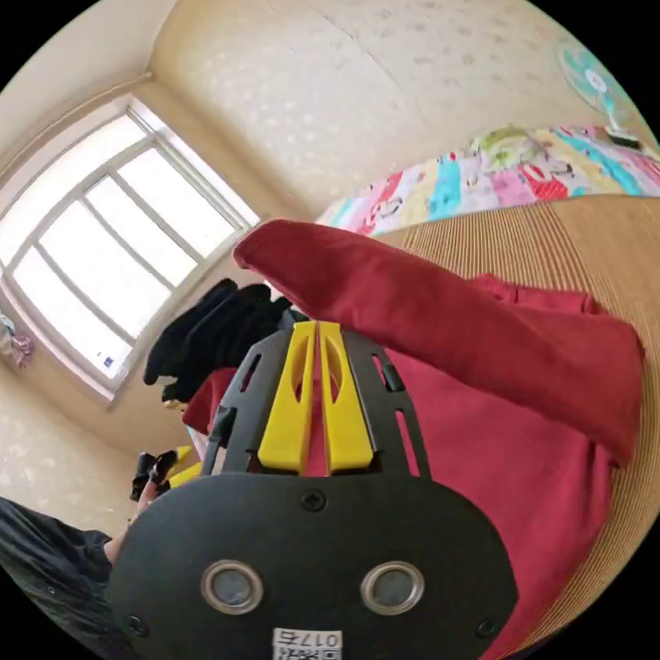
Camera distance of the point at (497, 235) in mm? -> 390mm
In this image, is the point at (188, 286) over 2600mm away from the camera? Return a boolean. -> False
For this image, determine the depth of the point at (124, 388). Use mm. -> 1098mm
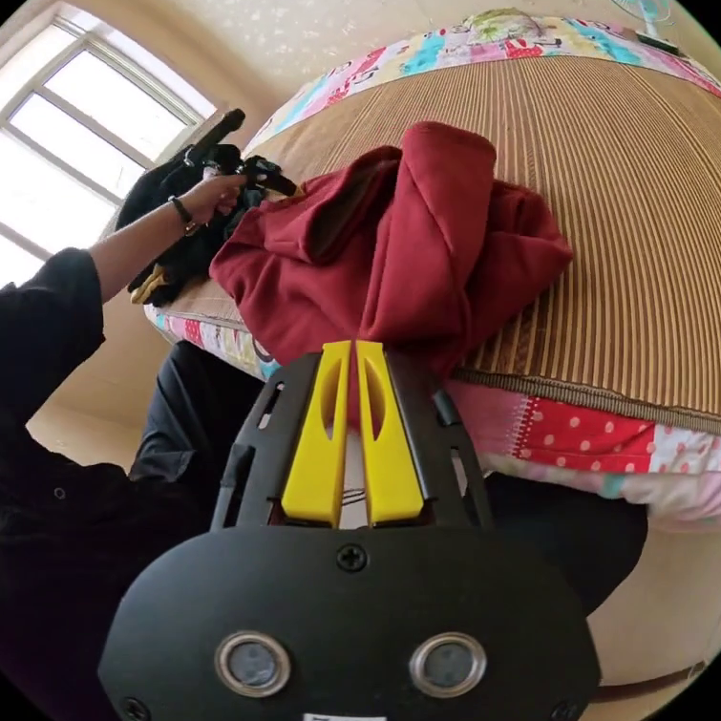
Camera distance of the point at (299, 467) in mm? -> 69mm
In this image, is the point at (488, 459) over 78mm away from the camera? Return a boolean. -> True
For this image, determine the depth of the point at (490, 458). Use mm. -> 187mm
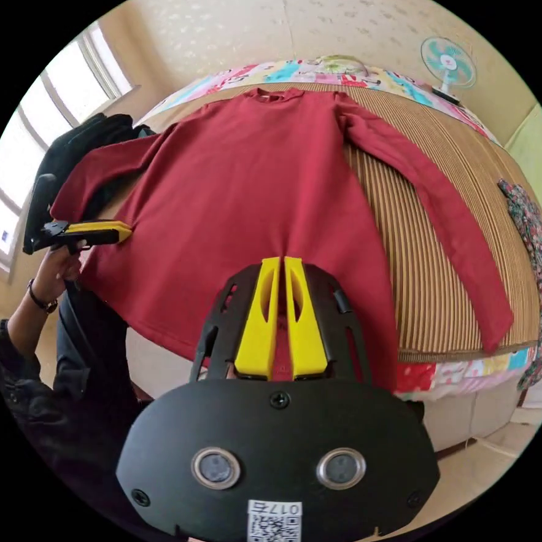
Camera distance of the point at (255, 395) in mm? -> 46mm
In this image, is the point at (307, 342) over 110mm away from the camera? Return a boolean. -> False
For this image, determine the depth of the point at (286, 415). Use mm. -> 41mm
